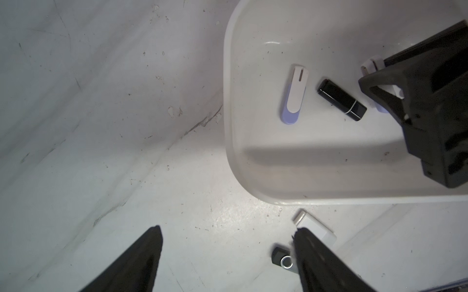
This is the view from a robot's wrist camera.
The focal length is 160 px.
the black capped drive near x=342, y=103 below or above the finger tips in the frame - above
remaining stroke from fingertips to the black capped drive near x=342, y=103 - 11.8 cm
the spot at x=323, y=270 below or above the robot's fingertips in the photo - below
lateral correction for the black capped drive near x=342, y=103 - right
